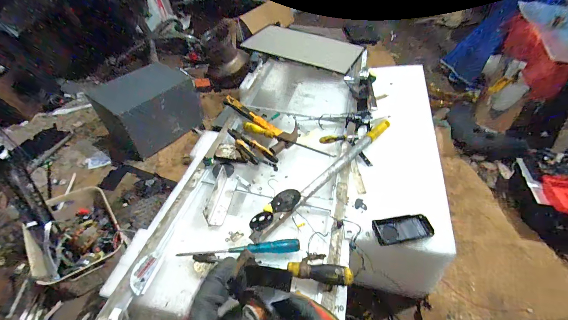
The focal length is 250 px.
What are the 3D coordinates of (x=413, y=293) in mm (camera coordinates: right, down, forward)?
(353, 364, 682)

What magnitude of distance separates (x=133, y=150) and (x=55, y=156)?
35.0 centimetres

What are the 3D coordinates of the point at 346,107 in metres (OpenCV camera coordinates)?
(0.216, -0.182, 0.864)

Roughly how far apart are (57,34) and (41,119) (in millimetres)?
478

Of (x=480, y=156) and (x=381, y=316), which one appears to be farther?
(x=480, y=156)

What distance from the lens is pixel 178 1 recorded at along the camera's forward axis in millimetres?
1999

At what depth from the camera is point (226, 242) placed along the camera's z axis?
52.7 cm

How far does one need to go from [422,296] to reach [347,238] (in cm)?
32.2

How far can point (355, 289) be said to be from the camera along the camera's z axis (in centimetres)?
69.6

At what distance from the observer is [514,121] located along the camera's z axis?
988 mm

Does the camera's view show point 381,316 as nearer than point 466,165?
Yes

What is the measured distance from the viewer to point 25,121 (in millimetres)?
1318

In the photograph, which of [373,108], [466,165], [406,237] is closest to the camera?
[406,237]

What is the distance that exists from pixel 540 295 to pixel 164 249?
38.81 inches

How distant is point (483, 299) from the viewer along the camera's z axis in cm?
68.6

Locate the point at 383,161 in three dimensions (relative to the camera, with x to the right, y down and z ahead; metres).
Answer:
(0.272, 0.005, 0.683)

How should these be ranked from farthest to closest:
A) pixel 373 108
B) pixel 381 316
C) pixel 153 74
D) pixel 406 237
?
pixel 153 74
pixel 373 108
pixel 381 316
pixel 406 237

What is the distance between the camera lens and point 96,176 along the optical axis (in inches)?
41.63

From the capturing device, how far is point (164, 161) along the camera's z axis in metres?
1.090

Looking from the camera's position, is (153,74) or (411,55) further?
(153,74)

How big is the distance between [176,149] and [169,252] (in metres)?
0.727

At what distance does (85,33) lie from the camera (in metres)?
1.500

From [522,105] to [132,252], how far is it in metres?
1.374
